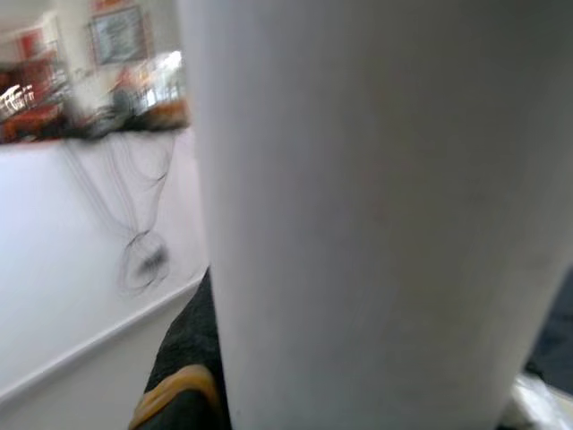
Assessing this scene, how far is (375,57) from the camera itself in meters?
0.042

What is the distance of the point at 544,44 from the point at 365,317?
0.130 feet

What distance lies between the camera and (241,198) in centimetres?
5.1

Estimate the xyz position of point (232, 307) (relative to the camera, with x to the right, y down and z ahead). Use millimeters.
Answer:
(-9, 16, 59)

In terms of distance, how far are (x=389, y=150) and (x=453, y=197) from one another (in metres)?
0.010

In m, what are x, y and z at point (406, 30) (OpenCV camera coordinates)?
(0.014, -0.021, 0.041)

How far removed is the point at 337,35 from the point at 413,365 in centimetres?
4.5

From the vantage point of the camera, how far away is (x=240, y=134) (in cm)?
4.9

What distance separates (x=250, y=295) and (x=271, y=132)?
0.025m

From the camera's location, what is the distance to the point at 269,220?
0.164ft

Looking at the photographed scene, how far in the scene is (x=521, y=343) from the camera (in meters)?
0.055

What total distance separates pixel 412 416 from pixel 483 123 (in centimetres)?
4.7

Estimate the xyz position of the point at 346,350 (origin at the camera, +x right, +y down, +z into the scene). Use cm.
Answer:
(0.8, 2.0, 5.2)

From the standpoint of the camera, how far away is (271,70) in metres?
0.045

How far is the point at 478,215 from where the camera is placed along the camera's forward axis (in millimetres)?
46

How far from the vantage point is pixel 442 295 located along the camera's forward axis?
0.158 ft

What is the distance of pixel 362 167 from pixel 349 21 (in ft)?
0.056

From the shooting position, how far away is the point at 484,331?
0.050m
